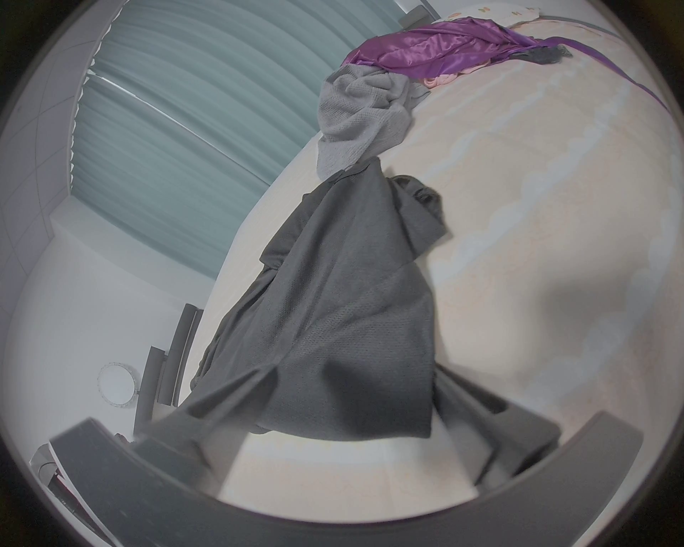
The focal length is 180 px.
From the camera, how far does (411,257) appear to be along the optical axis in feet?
0.403

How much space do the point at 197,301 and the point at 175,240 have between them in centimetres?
81.3

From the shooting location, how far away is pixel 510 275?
6.8 centimetres

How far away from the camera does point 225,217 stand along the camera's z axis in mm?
1605

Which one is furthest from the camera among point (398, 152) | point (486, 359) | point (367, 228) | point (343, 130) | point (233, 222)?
point (233, 222)

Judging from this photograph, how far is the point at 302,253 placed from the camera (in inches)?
7.11

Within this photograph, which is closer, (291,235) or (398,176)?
(398,176)

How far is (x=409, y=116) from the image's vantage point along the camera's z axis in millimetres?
186

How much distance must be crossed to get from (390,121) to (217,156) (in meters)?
1.647

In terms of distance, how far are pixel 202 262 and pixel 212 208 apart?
2.905 feet

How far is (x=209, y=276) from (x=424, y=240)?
9.164ft

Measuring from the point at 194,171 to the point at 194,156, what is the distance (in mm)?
135

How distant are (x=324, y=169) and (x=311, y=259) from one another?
17.0cm

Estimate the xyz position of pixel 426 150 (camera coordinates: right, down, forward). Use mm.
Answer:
(82, -119, 149)

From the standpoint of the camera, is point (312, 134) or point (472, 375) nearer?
point (472, 375)

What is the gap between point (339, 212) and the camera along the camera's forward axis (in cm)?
19.0

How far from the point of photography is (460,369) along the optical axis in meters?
0.069

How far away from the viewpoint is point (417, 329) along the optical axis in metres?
0.100

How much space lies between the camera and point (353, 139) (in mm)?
206

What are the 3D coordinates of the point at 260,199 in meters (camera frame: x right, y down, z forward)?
(-0.526, -0.484, 1.094)

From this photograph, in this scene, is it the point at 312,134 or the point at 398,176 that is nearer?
the point at 398,176

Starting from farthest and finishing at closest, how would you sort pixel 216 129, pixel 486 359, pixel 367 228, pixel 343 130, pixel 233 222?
pixel 233 222
pixel 216 129
pixel 343 130
pixel 367 228
pixel 486 359

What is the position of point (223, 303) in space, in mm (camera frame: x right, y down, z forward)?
(-347, 86, 484)
